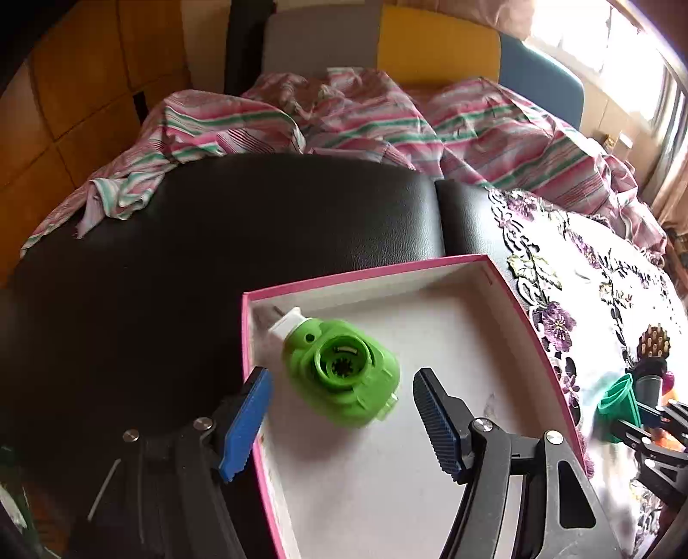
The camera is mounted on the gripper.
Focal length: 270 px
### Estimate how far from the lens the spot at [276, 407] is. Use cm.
~15 centimetres

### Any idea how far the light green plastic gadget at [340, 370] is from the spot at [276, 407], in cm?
~5 centimetres

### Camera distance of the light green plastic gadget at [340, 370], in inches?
~5 inches

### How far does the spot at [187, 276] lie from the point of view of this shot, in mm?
~216 millimetres

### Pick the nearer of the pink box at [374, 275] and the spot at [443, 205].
The pink box at [374, 275]

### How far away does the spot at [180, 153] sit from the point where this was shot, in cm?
~33 centimetres

